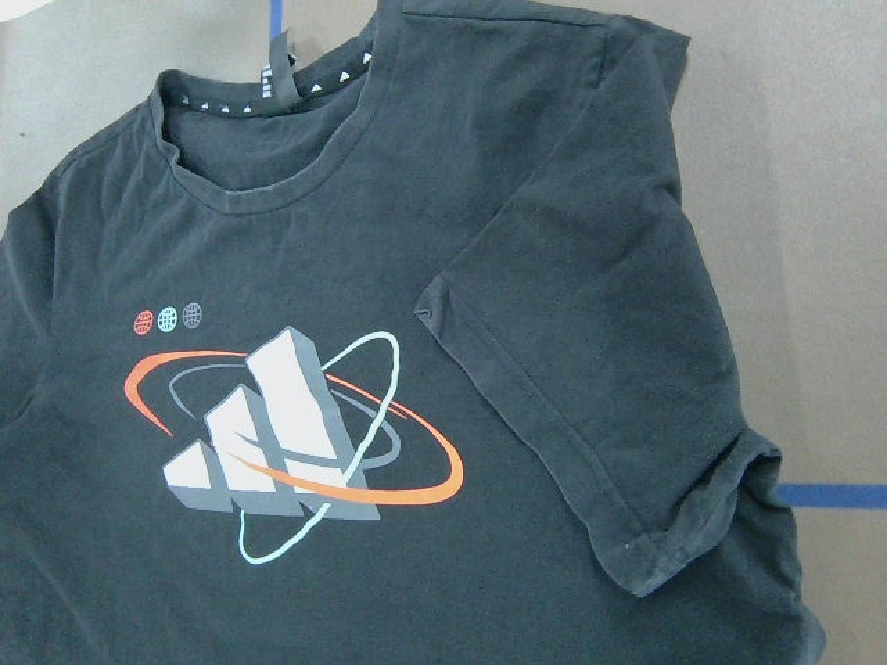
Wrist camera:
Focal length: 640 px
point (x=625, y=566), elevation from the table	3 centimetres
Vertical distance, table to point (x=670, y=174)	3 centimetres
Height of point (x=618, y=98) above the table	3 centimetres
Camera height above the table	31 centimetres
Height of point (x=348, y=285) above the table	0 centimetres
